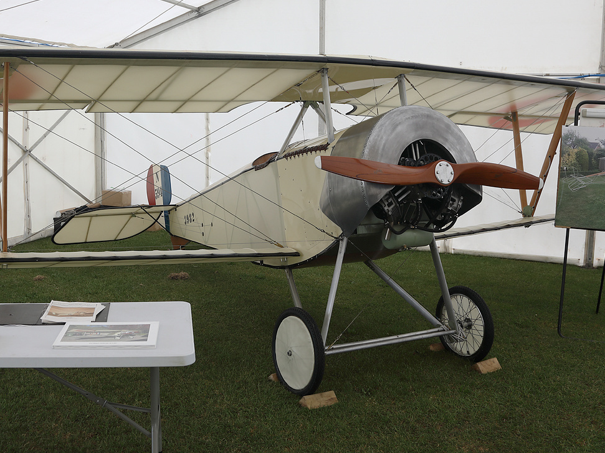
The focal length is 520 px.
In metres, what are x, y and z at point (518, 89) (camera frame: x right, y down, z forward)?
(1.94, -1.26, 5.01)

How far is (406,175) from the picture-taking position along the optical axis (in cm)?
299

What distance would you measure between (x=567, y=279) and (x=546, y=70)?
3034 millimetres

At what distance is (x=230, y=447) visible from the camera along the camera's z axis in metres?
2.76

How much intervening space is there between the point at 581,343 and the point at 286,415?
2.81 metres

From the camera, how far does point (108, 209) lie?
5.63m

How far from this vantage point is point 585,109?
6.51m

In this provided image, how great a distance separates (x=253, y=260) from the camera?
12.7 feet

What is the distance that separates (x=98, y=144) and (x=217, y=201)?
632 centimetres

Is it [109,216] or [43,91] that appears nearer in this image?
[43,91]

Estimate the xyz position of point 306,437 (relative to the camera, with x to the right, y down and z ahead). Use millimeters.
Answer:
(10, 1163, 2935)

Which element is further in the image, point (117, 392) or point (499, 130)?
point (499, 130)

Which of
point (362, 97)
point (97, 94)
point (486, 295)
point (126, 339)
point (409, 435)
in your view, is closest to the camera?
point (126, 339)

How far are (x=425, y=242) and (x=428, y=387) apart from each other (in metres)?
1.02

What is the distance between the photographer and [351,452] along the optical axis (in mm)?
2822

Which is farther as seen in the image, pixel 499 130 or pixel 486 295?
pixel 499 130

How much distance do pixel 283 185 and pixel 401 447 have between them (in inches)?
79.6

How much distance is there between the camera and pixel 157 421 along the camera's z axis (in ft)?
7.27

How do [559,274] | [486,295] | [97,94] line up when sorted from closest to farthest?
[97,94]
[486,295]
[559,274]

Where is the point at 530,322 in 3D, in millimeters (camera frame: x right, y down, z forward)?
(2078, 882, 5158)

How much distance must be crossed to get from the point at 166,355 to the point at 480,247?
23.9 feet

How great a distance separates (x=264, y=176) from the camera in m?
4.32

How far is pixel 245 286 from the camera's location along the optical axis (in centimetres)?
618
